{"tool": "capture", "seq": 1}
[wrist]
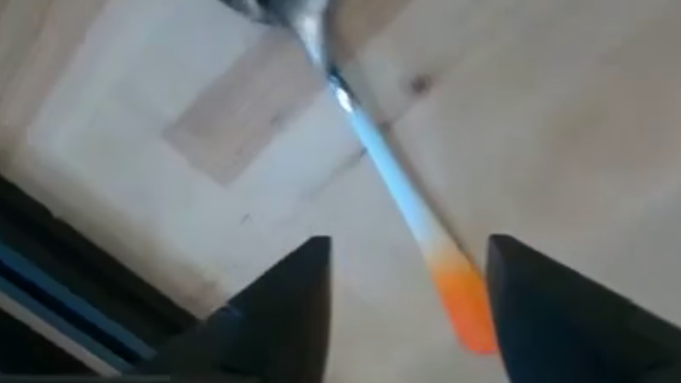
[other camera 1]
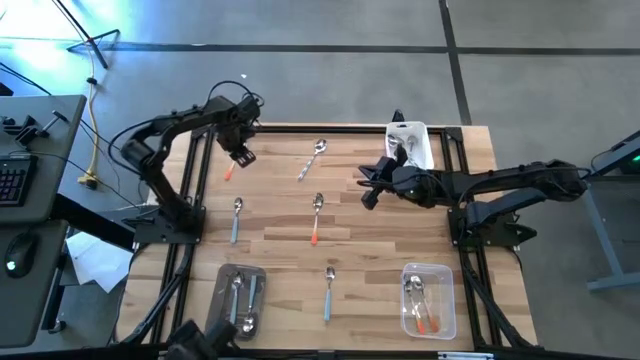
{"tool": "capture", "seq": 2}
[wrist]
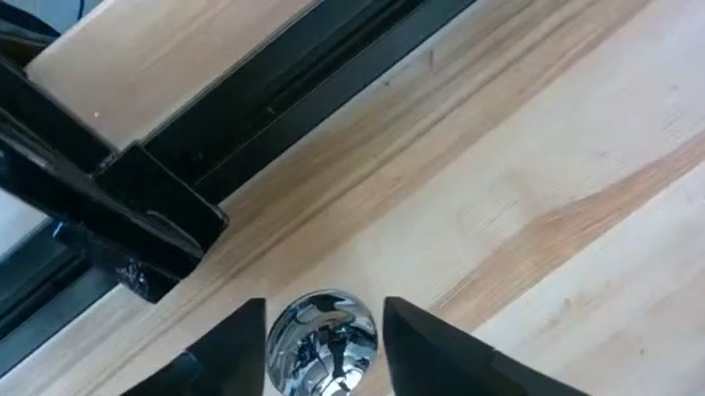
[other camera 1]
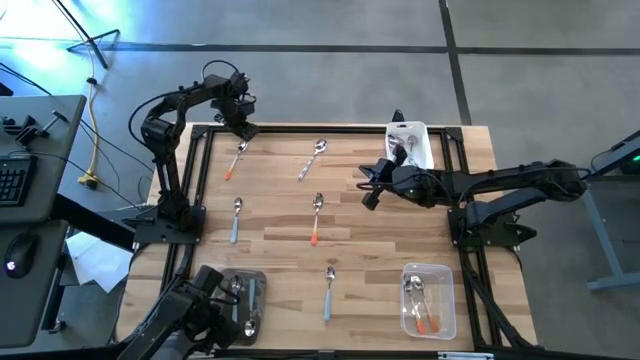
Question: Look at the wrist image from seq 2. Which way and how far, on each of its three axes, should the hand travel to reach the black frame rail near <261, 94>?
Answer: Left: 1.6 centimetres; up: 5.4 centimetres; back: 0.4 centimetres

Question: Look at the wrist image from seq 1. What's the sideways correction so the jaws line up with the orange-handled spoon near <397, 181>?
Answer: Left: 0.1 centimetres

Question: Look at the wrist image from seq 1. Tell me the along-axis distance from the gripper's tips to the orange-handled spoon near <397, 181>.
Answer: 4.7 centimetres

